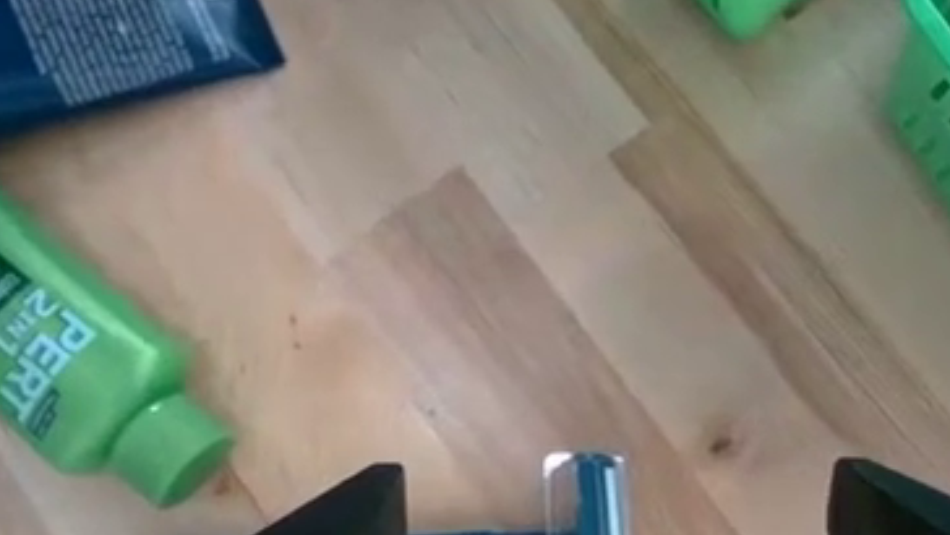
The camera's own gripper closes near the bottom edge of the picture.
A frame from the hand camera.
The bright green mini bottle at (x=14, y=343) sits 14.9 cm from the gripper's fingertips.
